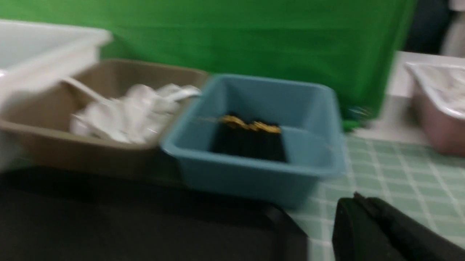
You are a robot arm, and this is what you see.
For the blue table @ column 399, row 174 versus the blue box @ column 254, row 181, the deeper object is the blue table.
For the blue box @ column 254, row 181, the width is 23 centimetres.
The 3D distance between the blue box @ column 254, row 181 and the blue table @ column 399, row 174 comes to 27 centimetres.
